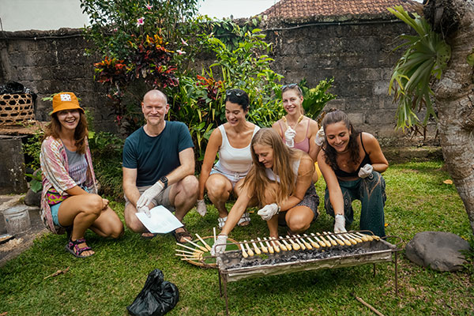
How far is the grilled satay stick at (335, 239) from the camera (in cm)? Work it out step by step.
Opposite edges: (323, 232), (341, 245)
True size ≈ 17.2 cm
Size in the image = √((341 - 323)² + (245 - 232)²) = 22 px
Focal length ≈ 310 px
Depth = focal length × true size / size in the image = 310 × 17.2 / 22 = 242.4 cm
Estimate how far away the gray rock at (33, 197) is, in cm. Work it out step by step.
Opposite edges: (30, 188), (30, 206)
True size ≈ 25.7 cm
Size in the image = 206 - 188 = 18 px
Depth = focal length × true size / size in the image = 310 × 25.7 / 18 = 442.6 cm
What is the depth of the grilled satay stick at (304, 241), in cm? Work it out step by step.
Opposite edges: (297, 235), (311, 249)
True size ≈ 14.0 cm
Size in the image = √((311 - 297)² + (249 - 235)²) = 20 px
Depth = focal length × true size / size in the image = 310 × 14.0 / 20 = 217.0 cm
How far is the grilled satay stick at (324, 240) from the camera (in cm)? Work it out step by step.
Opposite edges: (317, 232), (330, 246)
True size ≈ 13.7 cm
Size in the image = √((330 - 317)² + (246 - 232)²) = 19 px
Depth = focal length × true size / size in the image = 310 × 13.7 / 19 = 223.5 cm
